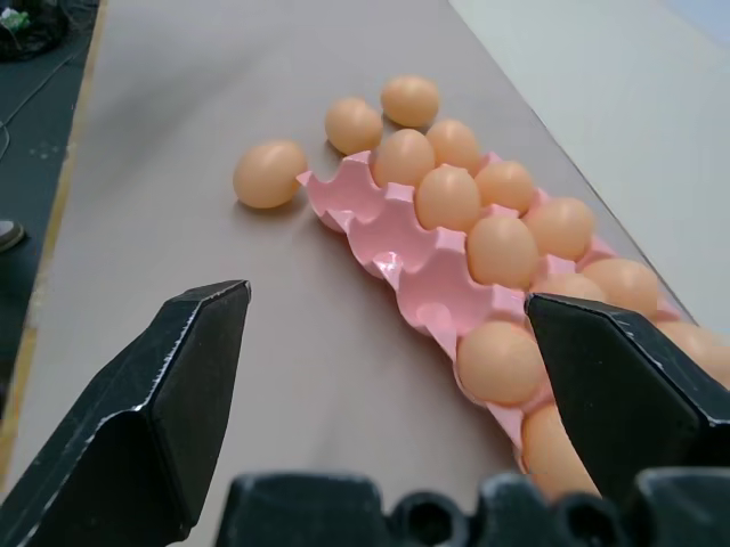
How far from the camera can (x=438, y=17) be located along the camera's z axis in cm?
53.3

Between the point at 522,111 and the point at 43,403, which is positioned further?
the point at 522,111

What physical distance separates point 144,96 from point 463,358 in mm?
317

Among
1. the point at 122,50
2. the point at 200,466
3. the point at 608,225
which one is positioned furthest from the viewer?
the point at 122,50

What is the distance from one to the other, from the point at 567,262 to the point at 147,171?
10.58 inches

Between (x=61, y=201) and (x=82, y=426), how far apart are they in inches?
10.65

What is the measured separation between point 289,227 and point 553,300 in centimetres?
21.2

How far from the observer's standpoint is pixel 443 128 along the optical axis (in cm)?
30.8

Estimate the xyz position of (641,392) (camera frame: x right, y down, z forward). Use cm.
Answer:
(4.1, 1.8, 6.6)

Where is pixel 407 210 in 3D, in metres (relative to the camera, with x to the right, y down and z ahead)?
(0.027, -0.036, 0.266)

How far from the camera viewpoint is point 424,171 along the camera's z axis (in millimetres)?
283

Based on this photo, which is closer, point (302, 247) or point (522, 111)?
point (302, 247)

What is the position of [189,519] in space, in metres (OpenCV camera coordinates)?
(-0.025, 0.036, 0.065)

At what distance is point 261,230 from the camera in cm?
27.8

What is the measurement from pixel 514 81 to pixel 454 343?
35.1 centimetres

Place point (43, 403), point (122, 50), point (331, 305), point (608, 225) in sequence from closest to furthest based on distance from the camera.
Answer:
1. point (43, 403)
2. point (331, 305)
3. point (608, 225)
4. point (122, 50)

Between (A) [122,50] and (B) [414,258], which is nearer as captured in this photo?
(B) [414,258]

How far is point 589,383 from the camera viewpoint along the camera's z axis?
0.260ft

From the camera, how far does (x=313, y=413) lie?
0.21m

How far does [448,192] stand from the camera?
260 mm

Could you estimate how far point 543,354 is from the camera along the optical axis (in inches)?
3.82

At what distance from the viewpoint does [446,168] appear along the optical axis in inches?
10.53

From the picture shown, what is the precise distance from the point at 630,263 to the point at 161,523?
25.8cm
